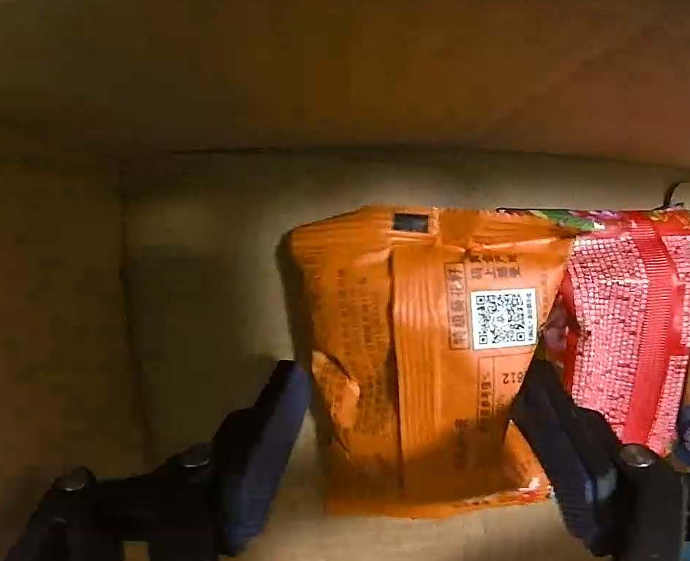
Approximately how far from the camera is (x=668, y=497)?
0.174 feet

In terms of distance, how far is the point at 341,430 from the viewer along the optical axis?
0.12 m

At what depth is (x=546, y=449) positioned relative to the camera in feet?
0.29

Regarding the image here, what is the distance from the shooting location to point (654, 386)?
11.9 centimetres

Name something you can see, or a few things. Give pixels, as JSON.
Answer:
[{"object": "red packet", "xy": [633, 324]}, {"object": "orange snack packet", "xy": [415, 351]}, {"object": "cardboard box", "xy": [335, 63]}]

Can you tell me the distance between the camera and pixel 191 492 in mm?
72
